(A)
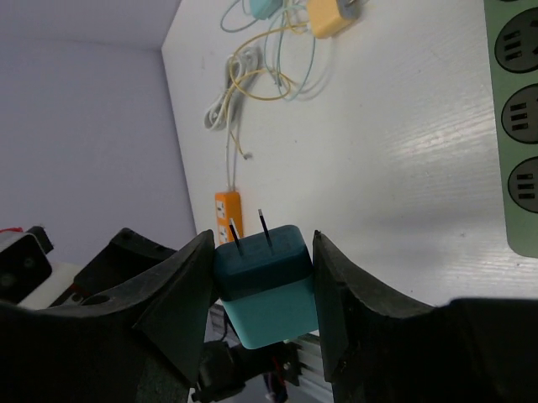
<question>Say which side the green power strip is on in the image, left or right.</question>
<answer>right</answer>
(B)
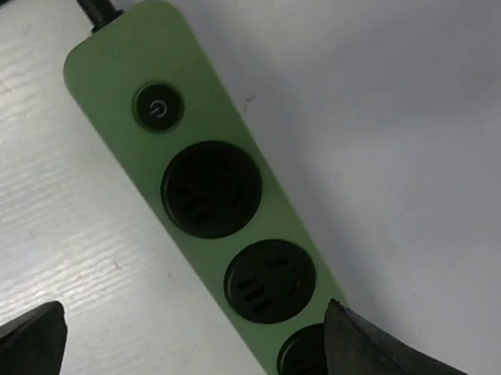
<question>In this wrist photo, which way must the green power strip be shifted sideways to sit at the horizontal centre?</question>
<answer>right</answer>
